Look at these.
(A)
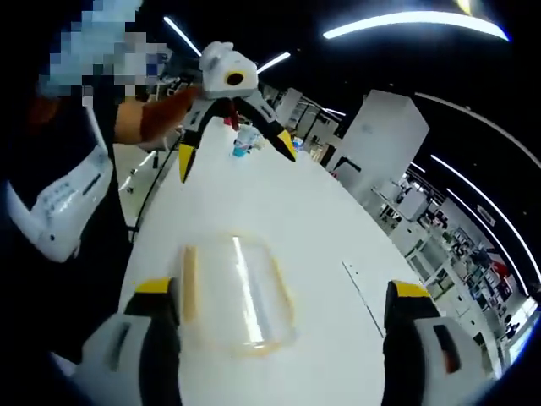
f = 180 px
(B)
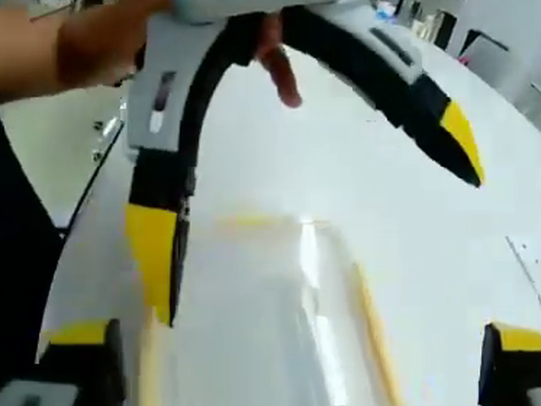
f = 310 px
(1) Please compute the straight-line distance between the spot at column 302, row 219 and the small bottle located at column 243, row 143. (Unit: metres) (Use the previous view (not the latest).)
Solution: That's roughly 0.471 metres.
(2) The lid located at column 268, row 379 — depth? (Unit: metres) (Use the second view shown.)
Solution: Close to 0.210 metres.
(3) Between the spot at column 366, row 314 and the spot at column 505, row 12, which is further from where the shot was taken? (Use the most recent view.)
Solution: the spot at column 505, row 12
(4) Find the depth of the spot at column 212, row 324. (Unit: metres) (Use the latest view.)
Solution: The camera is 0.238 metres from the spot at column 212, row 324.
